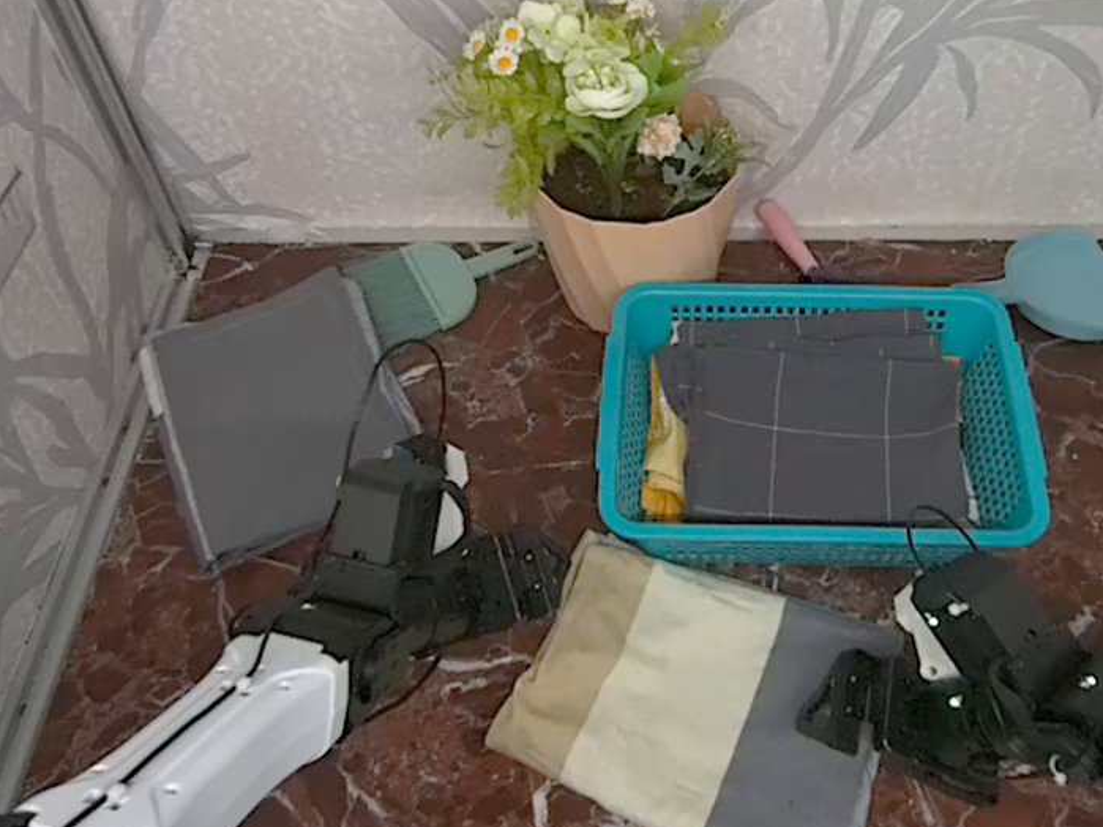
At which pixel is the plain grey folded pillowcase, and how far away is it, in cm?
(292, 374), 110.3 cm
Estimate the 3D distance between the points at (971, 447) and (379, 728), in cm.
55.0
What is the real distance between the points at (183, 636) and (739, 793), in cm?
46.8
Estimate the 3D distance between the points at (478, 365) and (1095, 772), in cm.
68.6
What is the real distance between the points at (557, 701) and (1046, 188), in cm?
74.6
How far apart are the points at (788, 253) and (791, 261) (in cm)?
1.0
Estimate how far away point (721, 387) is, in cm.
104.1
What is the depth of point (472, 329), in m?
1.166
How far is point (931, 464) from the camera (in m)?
0.999
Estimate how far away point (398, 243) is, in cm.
123.2
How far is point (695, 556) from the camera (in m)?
0.970
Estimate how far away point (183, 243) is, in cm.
124.7
